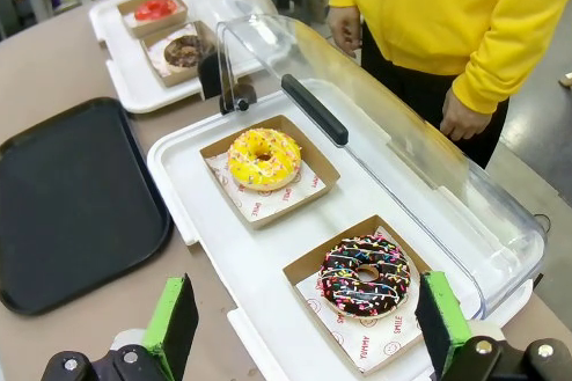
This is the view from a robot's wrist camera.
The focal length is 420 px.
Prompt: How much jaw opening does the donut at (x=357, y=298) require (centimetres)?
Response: 9.2 centimeters

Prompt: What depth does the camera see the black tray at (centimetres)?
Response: 48.8 centimeters

